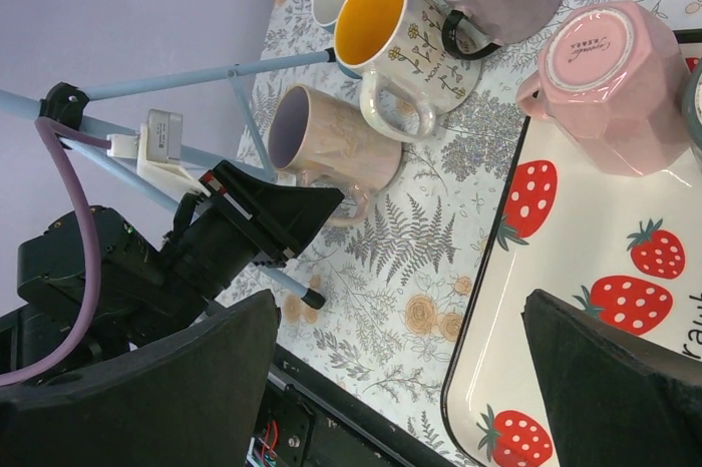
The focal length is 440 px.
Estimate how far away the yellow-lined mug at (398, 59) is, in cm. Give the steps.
True size: about 8.8 cm
Edge pixels: (360, 90), (442, 24)
Size in pixels = sqrt((442 - 360)^2 + (90 - 24)^2) = 105 px
Distance = focal length * true size / size in pixels = 440 * 8.8 / 105 = 36.9 cm
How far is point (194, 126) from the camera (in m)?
0.718
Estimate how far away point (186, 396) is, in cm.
8.7
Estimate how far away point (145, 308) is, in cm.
30.7
